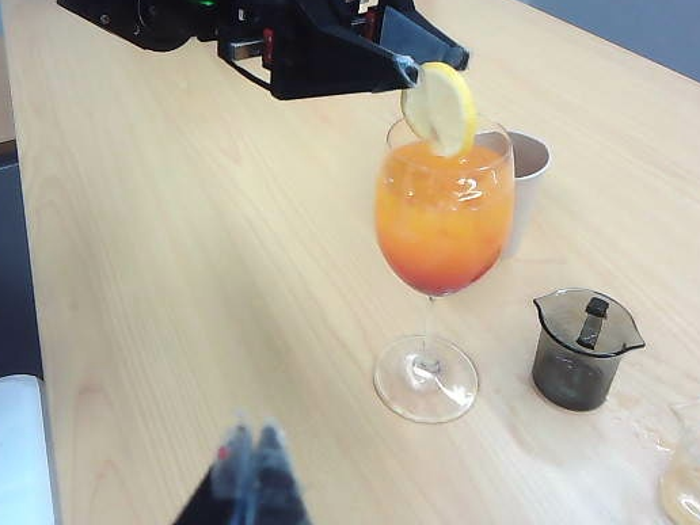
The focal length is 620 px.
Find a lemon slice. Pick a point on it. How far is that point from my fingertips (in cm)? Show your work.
Where the fingertips would meet: pixel (256, 437), depth ~ 9.6 cm
Lemon slice: pixel (437, 105), depth ~ 34.2 cm
Forward = object depth - fingertip depth = 34.2 - 9.6 = 24.6 cm
Right of the fingertips ~ 7.7 cm
Down from the fingertips ~ -8.8 cm
Total distance = sqrt(forward**2 + right**2 + down**2) = sqrt(24.6**2 + 7.7**2 + (-8.8)**2) = 27.2 cm
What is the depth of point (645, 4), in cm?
208.5
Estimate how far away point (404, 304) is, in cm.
50.1
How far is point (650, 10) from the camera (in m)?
2.069
